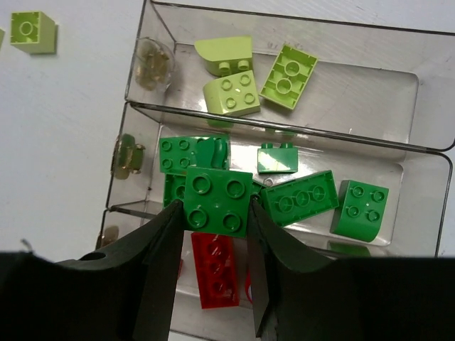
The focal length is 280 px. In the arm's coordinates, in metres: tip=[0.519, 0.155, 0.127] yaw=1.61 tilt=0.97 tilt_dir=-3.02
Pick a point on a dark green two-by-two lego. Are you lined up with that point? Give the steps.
Dark green two-by-two lego: pixel (217, 202)
Spot straight below the gripper: (216, 205)
Error right in the image ≈ 0.003 m
Error up in the image ≈ 0.002 m
Image right, in the arm's axes = (cos(yaw), sin(yaw)) = (cos(1.61), sin(1.61)) = (-0.039, 0.999)
Image up, in the arm's axes = (-sin(yaw), cos(yaw)) = (-0.999, -0.039)
Move = error right × image right + error up × image up = 0.003 × (-0.039, 0.999) + 0.002 × (-0.999, -0.039) = (-0.002, 0.003) m
Goal = tip + move = (0.519, 0.155) + (-0.002, 0.003) = (0.517, 0.158) m
Length of the move = √((-0.002)² + 0.003²) = 0.004 m
Lined up (within 0.02 m)? 0.004 < 0.02, so yes
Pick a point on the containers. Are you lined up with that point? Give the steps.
Containers: pixel (426, 153)
Spot straight below the gripper: (216, 205)
Error right in the image ≈ 0.132 m
Error up in the image ≈ 0.034 m
Image right, in the arm's axes = (cos(yaw), sin(yaw)) = (cos(1.61), sin(1.61)) = (-0.039, 0.999)
Image up, in the arm's axes = (-sin(yaw), cos(yaw)) = (-0.999, -0.039)
Move = error right × image right + error up × image up = 0.132 × (-0.039, 0.999) + 0.034 × (-0.999, -0.039) = (-0.039, 0.131) m
Goal = tip + move = (0.519, 0.155) + (-0.039, 0.131) = (0.480, 0.286) m
Length of the move = √((-0.039)² + 0.131²) = 0.137 m
Lined up (within 0.02 m)? 0.137 ≥ 0.02, so no
